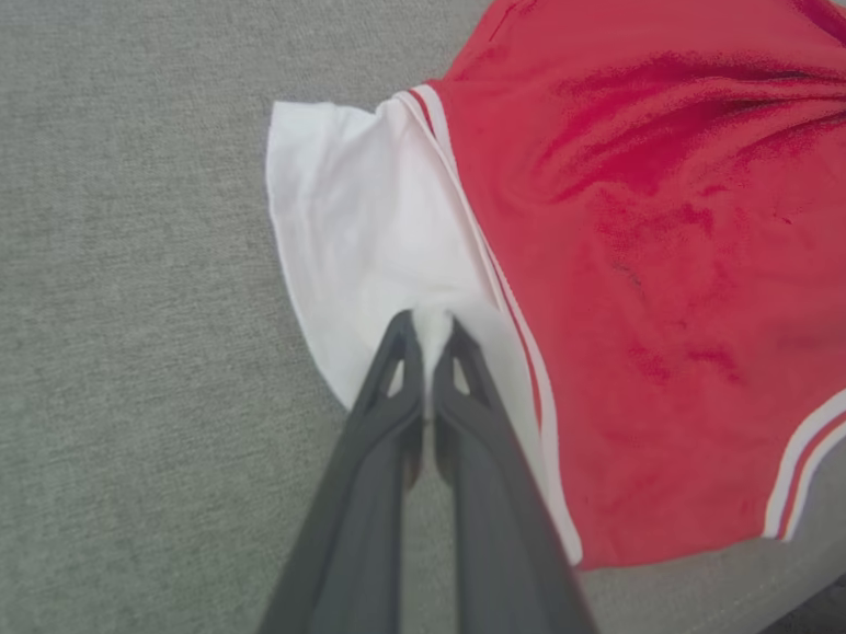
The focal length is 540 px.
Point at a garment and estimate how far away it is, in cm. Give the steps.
Position in the image: (688, 189)
Edge pixels: (488, 11), (827, 450)
Apparent span = sqrt((827 - 488)^2 + (450 - 11)^2) = 555 px
Real span ≈ 23.1 cm
Distance from the camera = focal length * real span / apparent span = 540 * 23.1 / 555 = 22.5 cm
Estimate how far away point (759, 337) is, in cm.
20.6
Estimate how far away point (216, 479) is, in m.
0.147
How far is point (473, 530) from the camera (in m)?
0.065
